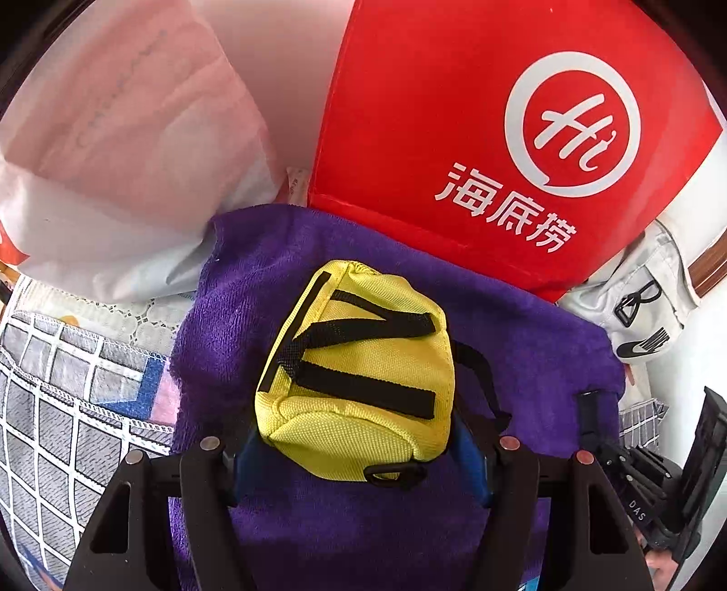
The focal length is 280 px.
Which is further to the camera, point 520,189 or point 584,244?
point 584,244

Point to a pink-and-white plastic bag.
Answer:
(118, 136)

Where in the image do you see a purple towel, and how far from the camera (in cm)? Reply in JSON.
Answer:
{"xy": [282, 282], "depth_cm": 13.6}

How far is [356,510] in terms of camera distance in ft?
0.39

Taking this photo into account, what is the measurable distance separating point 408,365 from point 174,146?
12.8cm

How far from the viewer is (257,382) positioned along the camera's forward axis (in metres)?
0.12

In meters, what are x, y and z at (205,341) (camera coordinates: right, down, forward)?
(-0.068, 0.011, 0.111)

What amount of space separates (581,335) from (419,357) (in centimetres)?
21.6

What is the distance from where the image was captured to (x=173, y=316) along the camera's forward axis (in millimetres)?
143

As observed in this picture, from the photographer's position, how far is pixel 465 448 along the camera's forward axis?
0.08 m

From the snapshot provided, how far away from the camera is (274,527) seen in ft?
0.34

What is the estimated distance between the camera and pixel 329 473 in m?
0.09

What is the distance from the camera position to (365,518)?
11.9cm

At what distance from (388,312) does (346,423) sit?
0.06 metres

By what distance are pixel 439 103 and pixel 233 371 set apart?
14.6 cm

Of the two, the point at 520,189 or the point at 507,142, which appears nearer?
the point at 507,142

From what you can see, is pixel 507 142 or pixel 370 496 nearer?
pixel 507 142

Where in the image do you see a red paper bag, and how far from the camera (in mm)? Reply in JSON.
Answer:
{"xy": [454, 113], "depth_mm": 94}

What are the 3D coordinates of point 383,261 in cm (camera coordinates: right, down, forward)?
(1.4, -3.2, 16.2)

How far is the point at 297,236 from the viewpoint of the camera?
0.481ft

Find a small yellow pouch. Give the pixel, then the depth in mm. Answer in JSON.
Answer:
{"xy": [358, 372], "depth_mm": 100}
